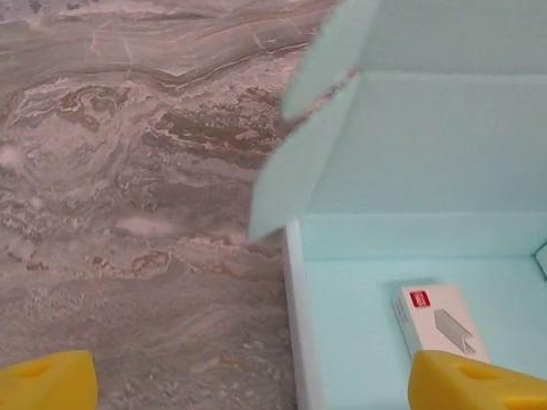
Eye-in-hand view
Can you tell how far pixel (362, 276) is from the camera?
9.6 inches
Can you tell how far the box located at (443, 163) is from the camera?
6.9 inches
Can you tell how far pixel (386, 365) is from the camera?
8.6 inches
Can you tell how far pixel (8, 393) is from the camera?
2.7 inches
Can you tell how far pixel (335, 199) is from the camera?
7.6 inches
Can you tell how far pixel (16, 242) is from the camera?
9.7 inches
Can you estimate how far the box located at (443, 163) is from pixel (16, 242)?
9.0 inches
